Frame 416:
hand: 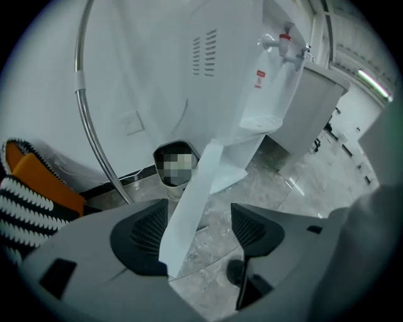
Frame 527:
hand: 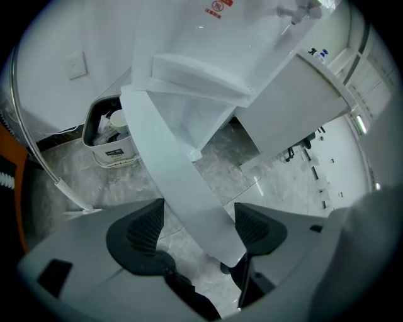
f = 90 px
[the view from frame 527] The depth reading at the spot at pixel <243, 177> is 67.7 centimeters.
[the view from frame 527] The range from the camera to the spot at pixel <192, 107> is 42.0 centimeters.
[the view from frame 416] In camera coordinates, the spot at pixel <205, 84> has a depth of 22.8 centimeters.
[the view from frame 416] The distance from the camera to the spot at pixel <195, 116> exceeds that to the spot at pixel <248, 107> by 15.5 centimeters.
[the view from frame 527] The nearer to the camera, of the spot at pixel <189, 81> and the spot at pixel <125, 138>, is the spot at pixel <189, 81>.
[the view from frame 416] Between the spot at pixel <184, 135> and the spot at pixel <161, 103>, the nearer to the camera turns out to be the spot at pixel <161, 103>.
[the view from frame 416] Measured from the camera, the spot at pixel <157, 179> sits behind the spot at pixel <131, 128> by 25.3 centimeters.
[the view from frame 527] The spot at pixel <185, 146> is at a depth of 49.7 centimeters.
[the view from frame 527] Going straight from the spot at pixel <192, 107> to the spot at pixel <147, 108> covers 37.4 centimeters.
